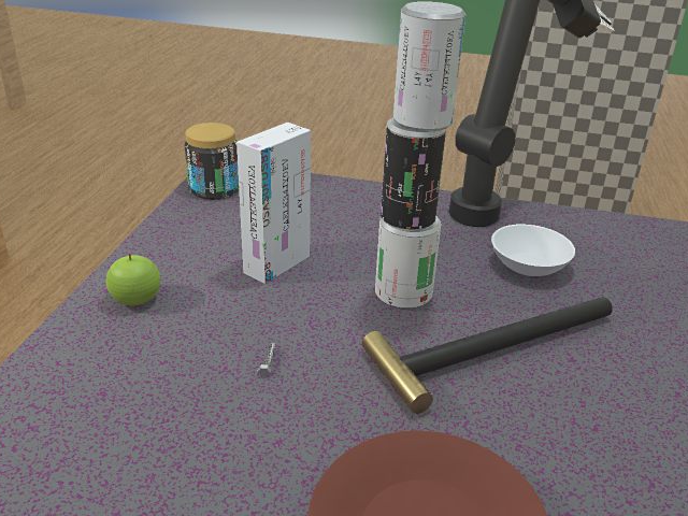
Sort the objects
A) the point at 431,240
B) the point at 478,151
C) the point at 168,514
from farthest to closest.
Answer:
the point at 478,151 > the point at 431,240 > the point at 168,514

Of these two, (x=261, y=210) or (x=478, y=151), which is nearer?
(x=261, y=210)

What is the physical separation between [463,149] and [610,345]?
36.2 centimetres

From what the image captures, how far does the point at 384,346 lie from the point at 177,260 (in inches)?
13.25

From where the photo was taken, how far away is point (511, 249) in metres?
0.97

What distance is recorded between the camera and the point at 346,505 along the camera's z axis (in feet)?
1.95

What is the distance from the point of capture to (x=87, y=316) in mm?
825

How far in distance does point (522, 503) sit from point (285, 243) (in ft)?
1.47

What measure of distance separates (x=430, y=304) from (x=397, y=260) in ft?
0.28

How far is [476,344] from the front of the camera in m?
0.77

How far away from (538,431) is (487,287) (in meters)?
0.26

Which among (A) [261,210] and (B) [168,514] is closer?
(B) [168,514]

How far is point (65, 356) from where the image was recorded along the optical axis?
0.76 m

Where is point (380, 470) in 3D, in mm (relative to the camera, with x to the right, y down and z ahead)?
(33, 193, 626)

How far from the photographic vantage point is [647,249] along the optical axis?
3.290 feet

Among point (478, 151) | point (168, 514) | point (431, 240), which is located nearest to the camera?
point (168, 514)

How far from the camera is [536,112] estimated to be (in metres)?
2.28

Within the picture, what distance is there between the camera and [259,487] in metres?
0.62

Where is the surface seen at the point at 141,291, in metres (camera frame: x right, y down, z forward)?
(-0.236, 0.040, 0.818)

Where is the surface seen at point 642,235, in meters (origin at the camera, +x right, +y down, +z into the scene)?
(0.457, -0.034, 1.038)

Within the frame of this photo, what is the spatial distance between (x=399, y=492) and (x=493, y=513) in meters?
0.08

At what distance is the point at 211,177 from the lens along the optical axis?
1063 mm

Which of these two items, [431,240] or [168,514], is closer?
[168,514]
